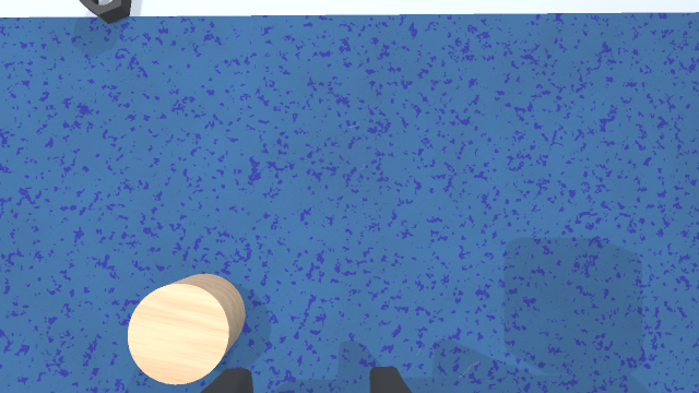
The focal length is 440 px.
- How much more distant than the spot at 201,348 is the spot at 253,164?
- 3.6 cm
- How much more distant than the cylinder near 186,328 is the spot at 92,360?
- 2.7 cm
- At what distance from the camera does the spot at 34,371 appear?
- 17.3 cm
